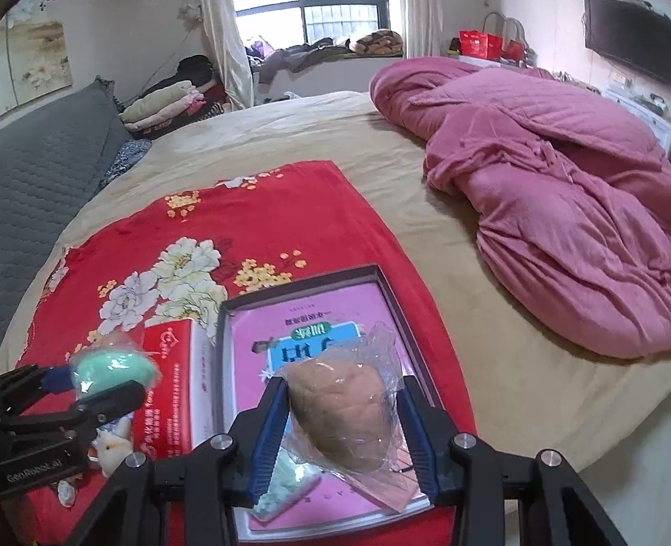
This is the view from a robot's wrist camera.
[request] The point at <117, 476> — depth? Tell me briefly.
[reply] Estimated at 2.0 in.
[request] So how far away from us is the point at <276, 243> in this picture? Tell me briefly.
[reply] 20.4 in.
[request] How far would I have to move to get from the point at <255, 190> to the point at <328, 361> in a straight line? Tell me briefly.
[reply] Around 24.1 in.
